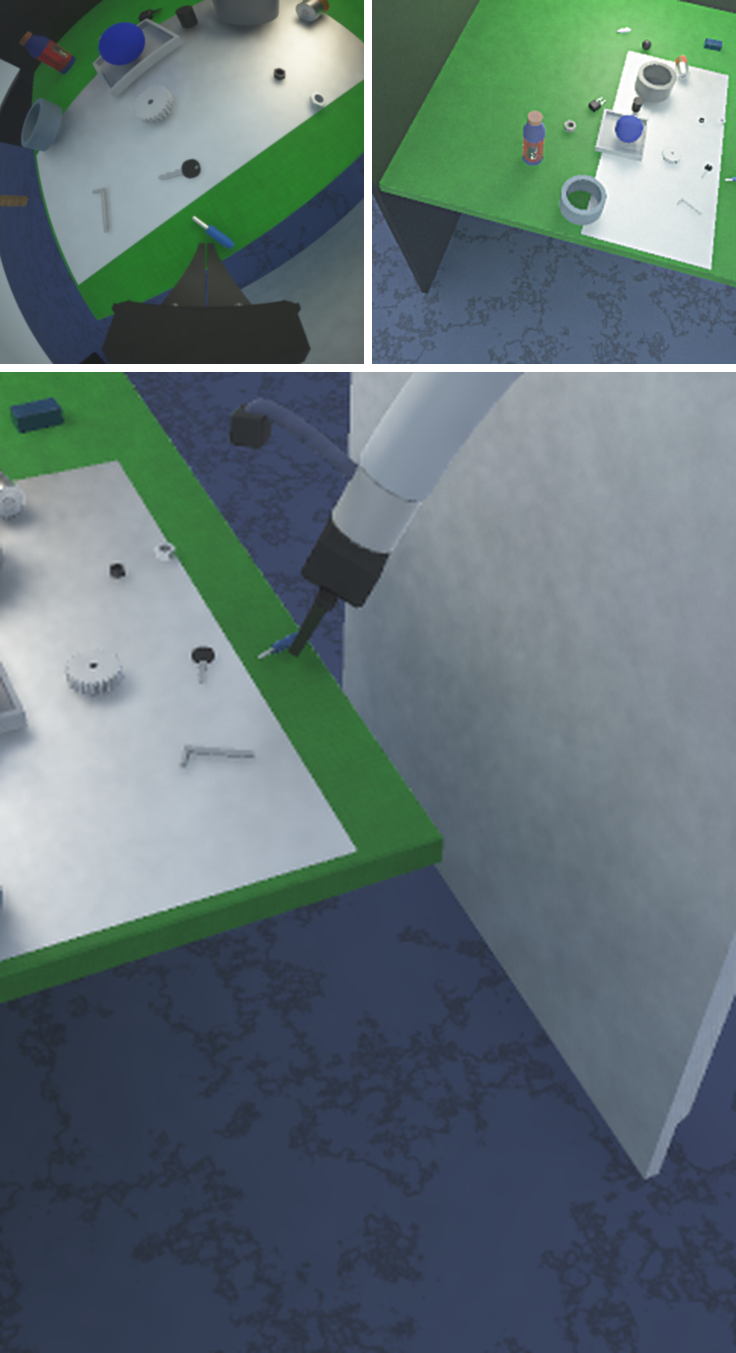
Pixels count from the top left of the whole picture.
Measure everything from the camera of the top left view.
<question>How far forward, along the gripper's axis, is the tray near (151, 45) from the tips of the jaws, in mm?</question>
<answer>132 mm</answer>
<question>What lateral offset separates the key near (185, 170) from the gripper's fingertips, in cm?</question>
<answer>2.1 cm left</answer>
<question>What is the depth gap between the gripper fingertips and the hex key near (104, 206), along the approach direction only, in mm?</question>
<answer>42 mm</answer>
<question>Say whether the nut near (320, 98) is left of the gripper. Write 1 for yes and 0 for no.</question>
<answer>0</answer>
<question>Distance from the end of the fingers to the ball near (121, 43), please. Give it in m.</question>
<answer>0.256 m</answer>
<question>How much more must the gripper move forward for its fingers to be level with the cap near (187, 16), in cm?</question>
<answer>11.3 cm</answer>
